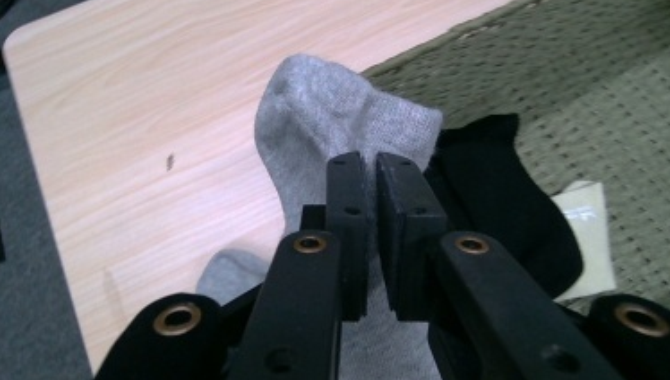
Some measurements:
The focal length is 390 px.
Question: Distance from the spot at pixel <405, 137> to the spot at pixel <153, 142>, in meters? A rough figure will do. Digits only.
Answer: 0.29

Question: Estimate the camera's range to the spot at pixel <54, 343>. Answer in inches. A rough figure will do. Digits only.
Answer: 36

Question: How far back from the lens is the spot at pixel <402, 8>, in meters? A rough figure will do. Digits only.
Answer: 0.39

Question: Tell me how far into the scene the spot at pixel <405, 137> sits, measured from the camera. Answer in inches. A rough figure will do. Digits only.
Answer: 6

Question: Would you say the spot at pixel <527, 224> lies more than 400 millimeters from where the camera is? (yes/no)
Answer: No

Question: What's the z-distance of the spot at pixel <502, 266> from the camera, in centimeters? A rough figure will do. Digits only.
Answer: 7

